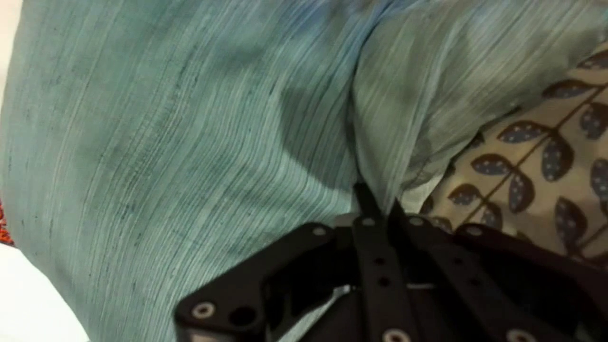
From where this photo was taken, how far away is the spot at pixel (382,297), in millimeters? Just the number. 82
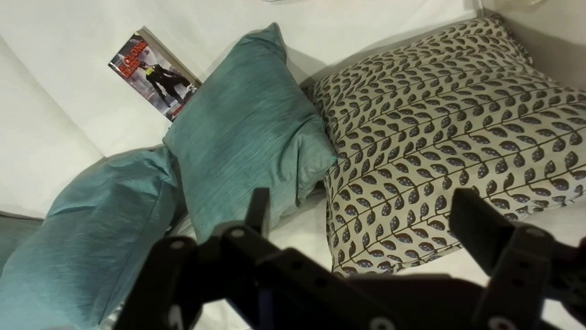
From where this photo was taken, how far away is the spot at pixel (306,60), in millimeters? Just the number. 711
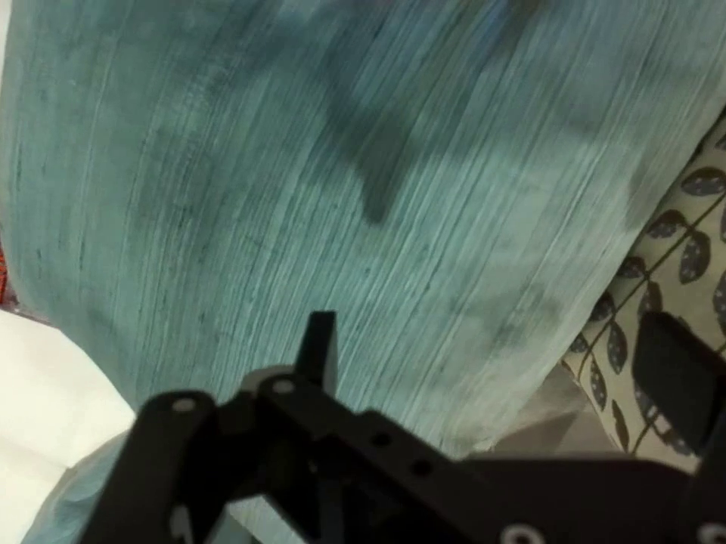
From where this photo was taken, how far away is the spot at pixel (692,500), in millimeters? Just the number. 73
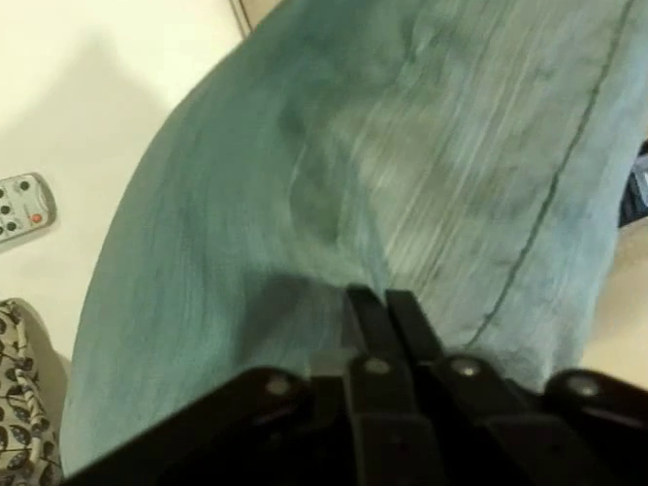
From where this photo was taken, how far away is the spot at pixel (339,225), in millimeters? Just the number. 177
